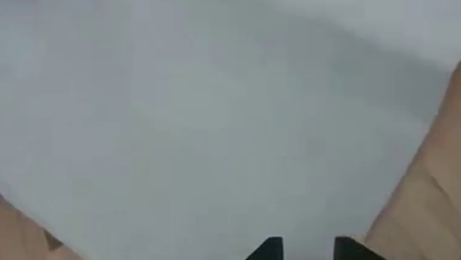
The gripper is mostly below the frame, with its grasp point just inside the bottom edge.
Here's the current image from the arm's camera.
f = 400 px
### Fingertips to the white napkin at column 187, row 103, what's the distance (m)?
Approximately 0.080 m.

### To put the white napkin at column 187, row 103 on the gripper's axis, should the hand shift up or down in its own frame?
Up.

